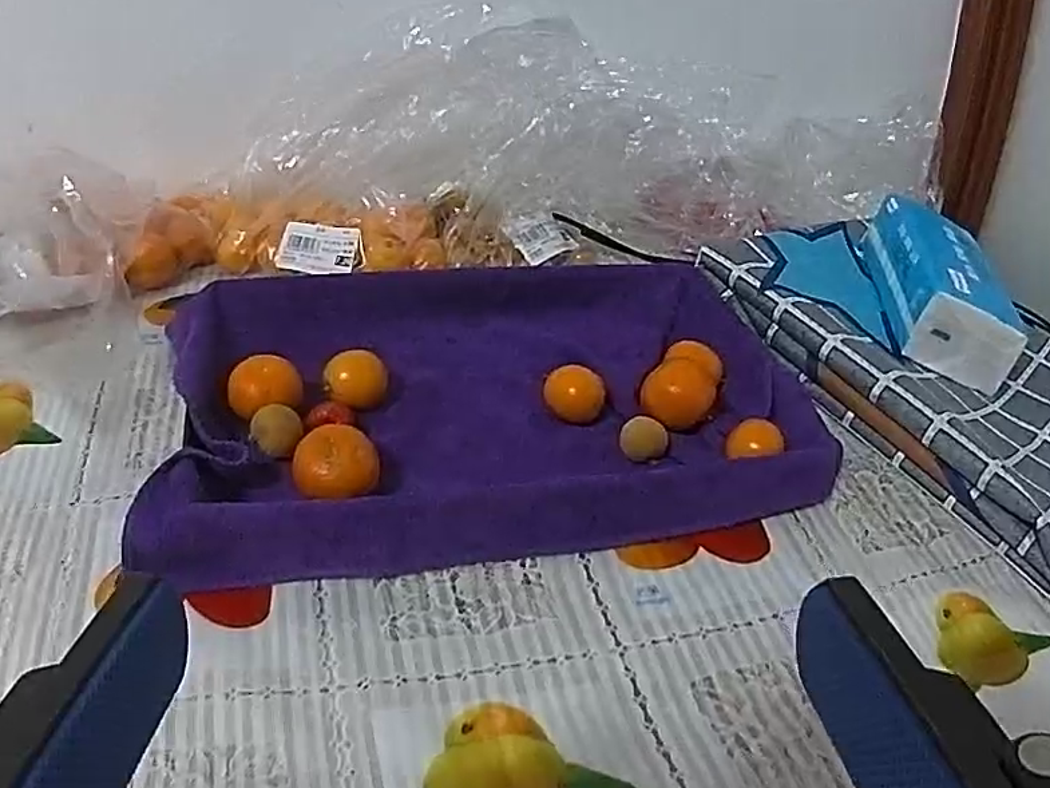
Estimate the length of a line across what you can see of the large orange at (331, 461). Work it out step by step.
Real span ≈ 4.2 cm
Edges: (290, 461), (379, 461)
Span in the image = 379 - 290 = 89 px
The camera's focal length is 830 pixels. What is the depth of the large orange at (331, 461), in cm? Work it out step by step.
Distance from the camera = focal length * real span / span in the image = 830 * 4.2 / 89 = 39.2 cm
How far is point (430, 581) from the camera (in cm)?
36.4
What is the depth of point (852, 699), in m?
0.092
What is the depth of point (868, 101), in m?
0.727
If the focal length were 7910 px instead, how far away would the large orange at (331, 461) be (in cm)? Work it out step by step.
Distance from the camera = focal length * real span / span in the image = 7910 * 4.2 / 89 = 373.3 cm
